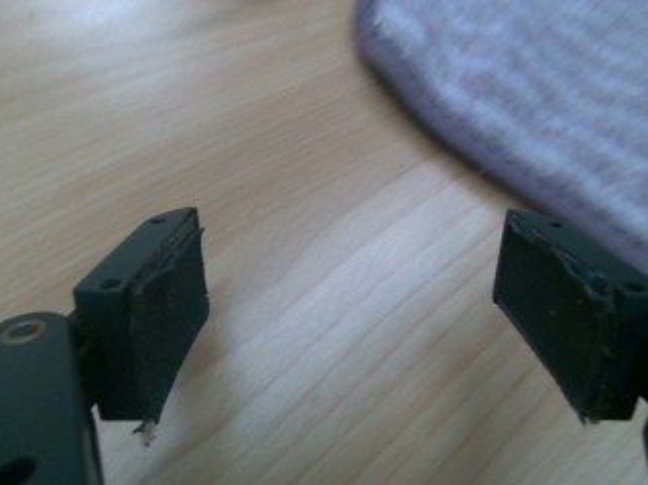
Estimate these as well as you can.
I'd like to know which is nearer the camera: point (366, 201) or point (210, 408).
Going with point (210, 408).
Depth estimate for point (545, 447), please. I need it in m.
Close to 0.105m.
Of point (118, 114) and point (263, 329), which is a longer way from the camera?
My answer is point (118, 114).
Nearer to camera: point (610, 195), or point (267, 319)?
point (267, 319)
